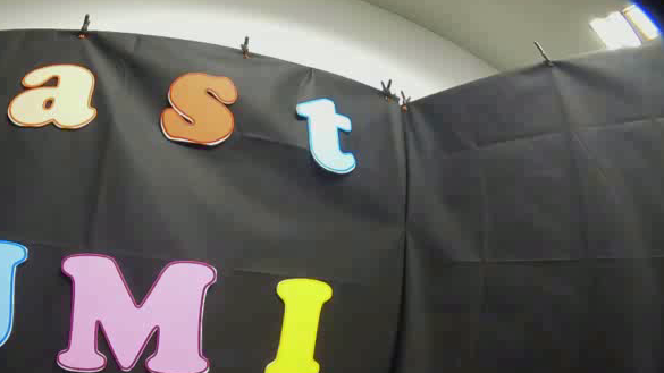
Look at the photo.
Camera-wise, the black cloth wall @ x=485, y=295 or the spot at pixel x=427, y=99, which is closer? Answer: The black cloth wall @ x=485, y=295
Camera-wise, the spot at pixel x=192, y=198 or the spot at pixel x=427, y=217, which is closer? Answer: The spot at pixel x=192, y=198
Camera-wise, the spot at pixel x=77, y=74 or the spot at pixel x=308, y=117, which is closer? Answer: The spot at pixel x=77, y=74
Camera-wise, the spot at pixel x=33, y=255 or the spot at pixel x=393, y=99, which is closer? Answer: The spot at pixel x=33, y=255
